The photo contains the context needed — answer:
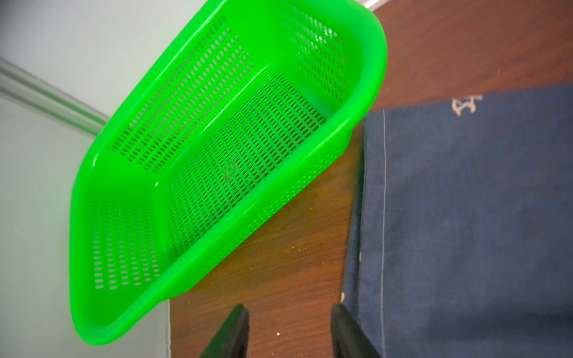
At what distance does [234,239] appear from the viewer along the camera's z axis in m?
0.199

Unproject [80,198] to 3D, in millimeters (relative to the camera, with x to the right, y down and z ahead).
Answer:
(-262, 19, 255)

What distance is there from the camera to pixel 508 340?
134 millimetres

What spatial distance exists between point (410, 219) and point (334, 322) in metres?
0.129

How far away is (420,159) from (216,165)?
0.255 meters

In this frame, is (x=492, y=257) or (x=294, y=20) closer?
(x=492, y=257)

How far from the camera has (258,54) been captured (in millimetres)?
290

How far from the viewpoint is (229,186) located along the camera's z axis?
277 millimetres

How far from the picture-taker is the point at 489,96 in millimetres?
175

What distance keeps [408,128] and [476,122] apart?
5.1 centimetres

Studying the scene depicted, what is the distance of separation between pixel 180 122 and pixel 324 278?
0.288 m

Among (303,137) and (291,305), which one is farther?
(303,137)

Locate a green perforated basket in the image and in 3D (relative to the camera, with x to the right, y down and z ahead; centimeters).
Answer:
(372,61), at (5.6, -7.3, 12.9)

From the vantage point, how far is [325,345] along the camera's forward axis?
182 mm

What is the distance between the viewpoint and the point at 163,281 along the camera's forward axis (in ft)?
0.566

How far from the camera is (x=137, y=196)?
0.318 m

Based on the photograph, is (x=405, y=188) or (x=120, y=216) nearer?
(x=405, y=188)

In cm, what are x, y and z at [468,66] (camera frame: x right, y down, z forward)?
(17.3, -10.4, 19.0)
